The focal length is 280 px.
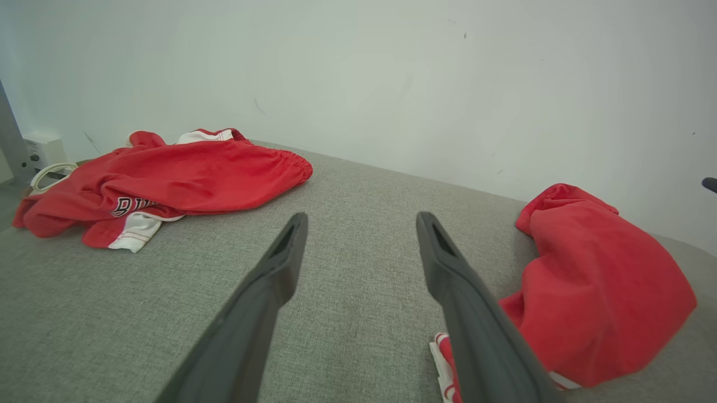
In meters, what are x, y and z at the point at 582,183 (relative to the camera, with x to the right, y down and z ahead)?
(0.509, -0.022, 0.602)

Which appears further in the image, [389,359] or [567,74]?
[567,74]

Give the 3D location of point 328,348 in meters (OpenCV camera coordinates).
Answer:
(-0.019, 0.101, 0.176)

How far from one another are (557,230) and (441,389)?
0.590 ft

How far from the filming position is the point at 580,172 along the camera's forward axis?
0.593m

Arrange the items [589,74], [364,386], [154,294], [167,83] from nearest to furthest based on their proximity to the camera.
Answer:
[364,386]
[154,294]
[589,74]
[167,83]

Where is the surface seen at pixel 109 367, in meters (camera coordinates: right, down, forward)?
(-0.141, 0.099, 0.147)

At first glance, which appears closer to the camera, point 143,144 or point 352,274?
point 352,274

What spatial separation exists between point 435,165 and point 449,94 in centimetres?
15.2

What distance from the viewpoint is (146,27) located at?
541 millimetres

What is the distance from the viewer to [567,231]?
243mm

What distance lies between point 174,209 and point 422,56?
490 mm

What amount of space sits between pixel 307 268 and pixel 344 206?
0.101 metres

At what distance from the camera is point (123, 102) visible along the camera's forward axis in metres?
0.611

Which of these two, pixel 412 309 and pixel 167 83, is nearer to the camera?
pixel 412 309

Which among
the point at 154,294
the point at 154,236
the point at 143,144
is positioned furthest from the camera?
the point at 143,144

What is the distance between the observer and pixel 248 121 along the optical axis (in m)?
0.606

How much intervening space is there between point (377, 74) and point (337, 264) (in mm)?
434

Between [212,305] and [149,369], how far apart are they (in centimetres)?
4.7

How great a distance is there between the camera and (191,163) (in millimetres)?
295

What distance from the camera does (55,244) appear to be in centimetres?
20.8

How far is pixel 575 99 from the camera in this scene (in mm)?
530

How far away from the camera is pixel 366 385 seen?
163 millimetres
